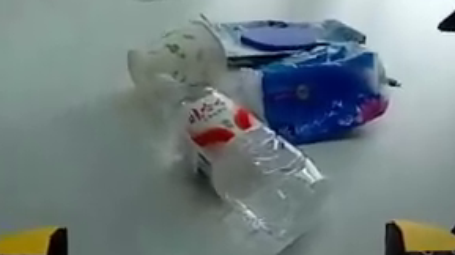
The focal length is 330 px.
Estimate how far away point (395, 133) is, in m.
0.312
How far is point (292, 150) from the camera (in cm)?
21.3
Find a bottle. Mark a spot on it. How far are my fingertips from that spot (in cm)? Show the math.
Where the fingertips would meet: pixel (219, 212), depth ≈ 12.4 cm
Bottle: pixel (266, 180), depth ≈ 20.1 cm
Forward = object depth − fingertip depth = 20.1 − 12.4 = 7.7 cm
Right of the fingertips ≈ 2.8 cm
Down from the fingertips ≈ 1.0 cm
Straight-line distance = √(forward² + right² + down²) = √(7.7² + 2.8² + 1.0²) = 8.3 cm
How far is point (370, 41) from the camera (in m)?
0.500
